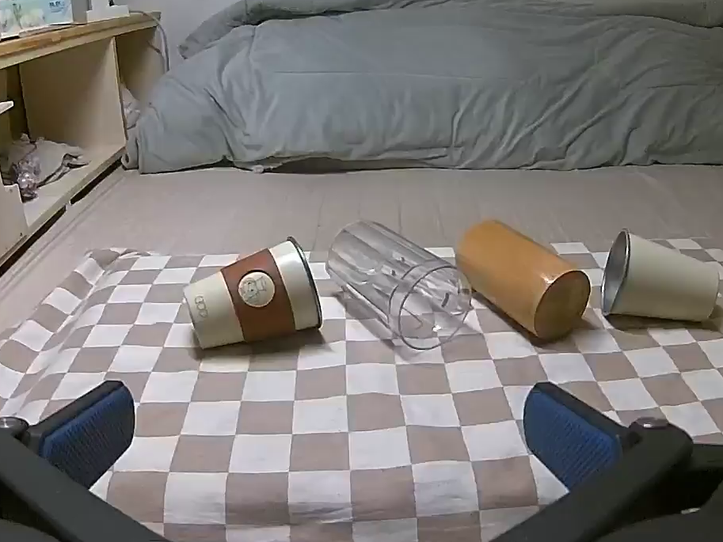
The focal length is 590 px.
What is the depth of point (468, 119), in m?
1.18
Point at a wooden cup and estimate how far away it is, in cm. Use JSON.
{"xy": [521, 277], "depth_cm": 48.5}
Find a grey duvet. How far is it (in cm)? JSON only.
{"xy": [442, 77], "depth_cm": 120.2}
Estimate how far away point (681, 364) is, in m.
0.43
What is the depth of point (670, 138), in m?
1.16
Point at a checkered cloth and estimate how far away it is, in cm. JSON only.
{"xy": [336, 437], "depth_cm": 39.5}
